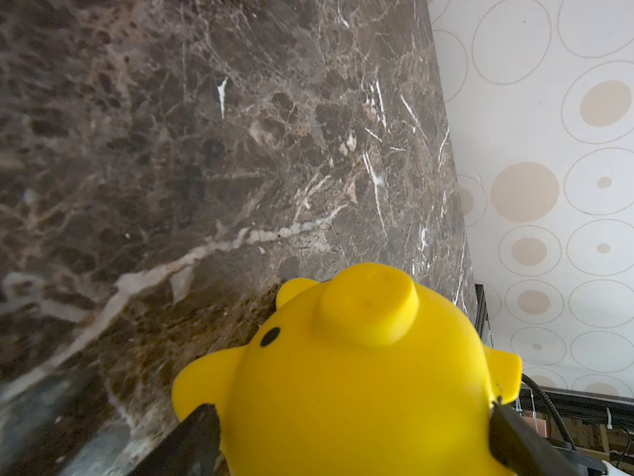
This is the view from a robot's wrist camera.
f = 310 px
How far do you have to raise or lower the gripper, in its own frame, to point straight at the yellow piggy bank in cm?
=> Up by 1.9 cm.
